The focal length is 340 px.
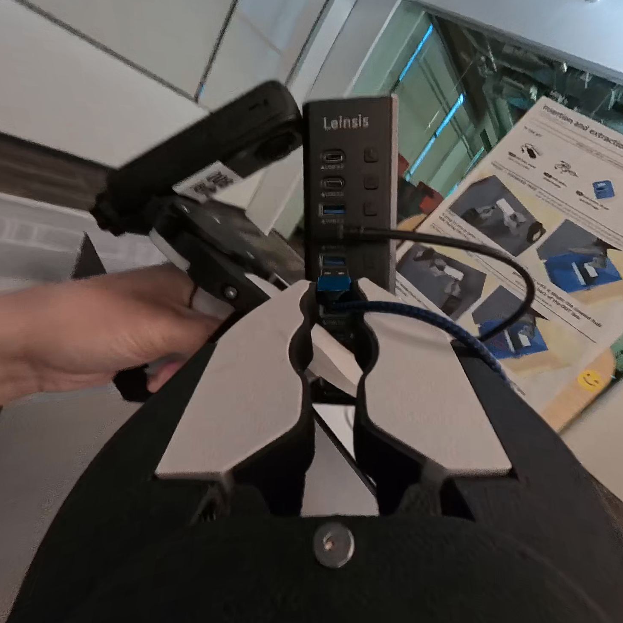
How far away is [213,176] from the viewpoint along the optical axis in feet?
0.64

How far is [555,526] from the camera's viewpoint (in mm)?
53

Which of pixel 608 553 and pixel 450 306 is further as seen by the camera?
pixel 450 306

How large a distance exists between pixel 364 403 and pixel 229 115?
16.6 centimetres

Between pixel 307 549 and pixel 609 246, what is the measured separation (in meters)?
0.52

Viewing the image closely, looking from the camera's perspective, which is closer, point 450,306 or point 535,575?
point 535,575

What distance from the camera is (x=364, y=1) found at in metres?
2.87

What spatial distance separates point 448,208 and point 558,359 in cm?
25.3

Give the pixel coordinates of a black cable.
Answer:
(483,250)

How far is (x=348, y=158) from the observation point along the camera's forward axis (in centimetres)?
18.0

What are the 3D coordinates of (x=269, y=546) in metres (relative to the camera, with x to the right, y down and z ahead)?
(-0.006, 0.034, 0.051)

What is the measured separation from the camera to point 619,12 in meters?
1.97

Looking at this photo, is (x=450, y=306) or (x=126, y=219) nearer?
(x=126, y=219)

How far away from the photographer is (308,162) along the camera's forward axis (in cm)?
18.4

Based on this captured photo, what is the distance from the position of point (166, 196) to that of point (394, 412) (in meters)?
0.17

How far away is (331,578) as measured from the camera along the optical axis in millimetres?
47

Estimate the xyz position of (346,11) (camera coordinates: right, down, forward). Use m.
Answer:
(0.322, -2.630, 2.932)

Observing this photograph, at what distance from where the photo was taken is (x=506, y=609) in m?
0.04
